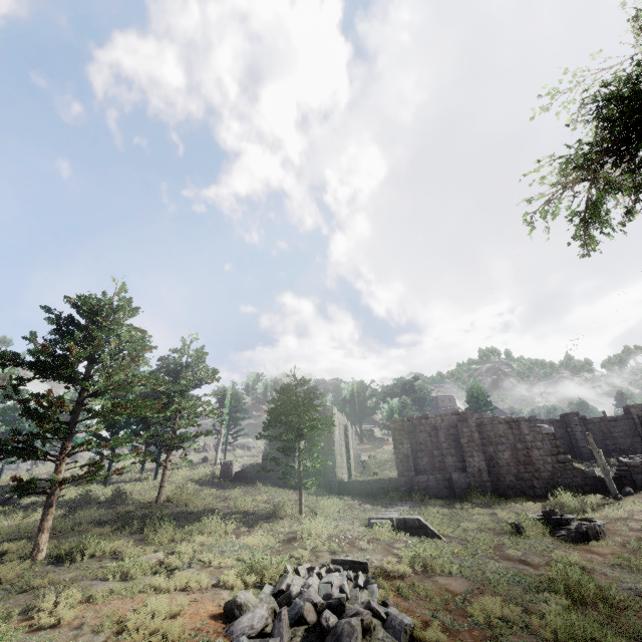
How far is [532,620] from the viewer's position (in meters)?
8.01

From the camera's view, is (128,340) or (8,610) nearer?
(8,610)

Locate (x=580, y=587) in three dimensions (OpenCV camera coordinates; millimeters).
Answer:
(7706, 7914, 9539)

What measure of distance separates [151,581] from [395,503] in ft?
57.6

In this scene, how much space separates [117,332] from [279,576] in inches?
472

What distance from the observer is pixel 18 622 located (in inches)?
272

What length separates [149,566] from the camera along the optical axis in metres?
9.83

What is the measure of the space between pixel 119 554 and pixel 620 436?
37.1 meters

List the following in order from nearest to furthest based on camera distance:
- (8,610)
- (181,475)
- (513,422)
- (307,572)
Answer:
(8,610), (307,572), (513,422), (181,475)

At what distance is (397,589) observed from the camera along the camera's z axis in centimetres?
933

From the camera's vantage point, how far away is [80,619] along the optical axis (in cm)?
684

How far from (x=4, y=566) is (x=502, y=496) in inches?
1002

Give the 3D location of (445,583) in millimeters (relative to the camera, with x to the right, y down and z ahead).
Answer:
(3766, 7910, 9680)

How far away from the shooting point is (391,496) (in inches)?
915

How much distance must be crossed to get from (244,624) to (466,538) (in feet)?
41.2

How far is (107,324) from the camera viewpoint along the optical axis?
13.2 meters

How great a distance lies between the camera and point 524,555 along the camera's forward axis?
12.8 meters

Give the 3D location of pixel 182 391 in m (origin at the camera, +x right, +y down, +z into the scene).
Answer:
(-9.75, 4.96, 22.52)

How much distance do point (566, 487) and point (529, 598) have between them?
15722 millimetres

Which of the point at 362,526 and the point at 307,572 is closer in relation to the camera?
the point at 307,572

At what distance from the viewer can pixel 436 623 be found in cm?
757

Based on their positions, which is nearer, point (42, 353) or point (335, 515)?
point (42, 353)

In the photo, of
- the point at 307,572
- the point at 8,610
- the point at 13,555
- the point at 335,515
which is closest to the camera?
the point at 8,610
